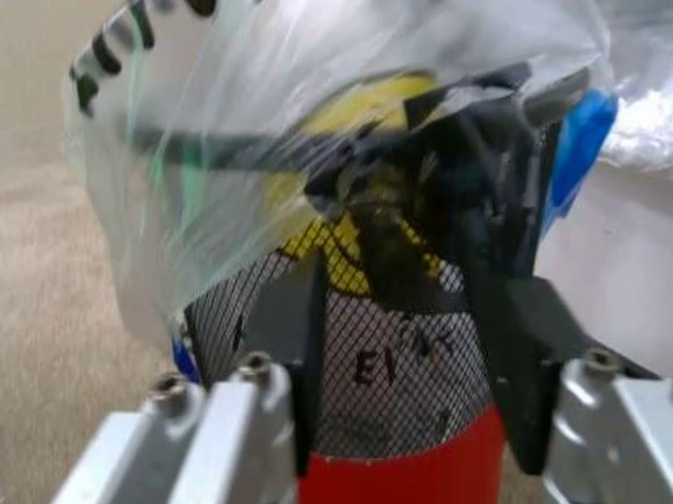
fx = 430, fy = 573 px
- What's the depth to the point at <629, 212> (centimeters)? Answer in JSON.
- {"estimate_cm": 36.4}
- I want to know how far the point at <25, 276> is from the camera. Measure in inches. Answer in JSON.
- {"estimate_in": 28.1}
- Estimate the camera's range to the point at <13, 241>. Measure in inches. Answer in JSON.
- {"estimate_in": 33.1}
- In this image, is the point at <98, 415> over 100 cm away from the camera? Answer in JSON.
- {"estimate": false}
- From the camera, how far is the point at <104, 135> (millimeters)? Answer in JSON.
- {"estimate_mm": 152}
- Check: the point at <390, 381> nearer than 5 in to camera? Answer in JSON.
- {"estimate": false}
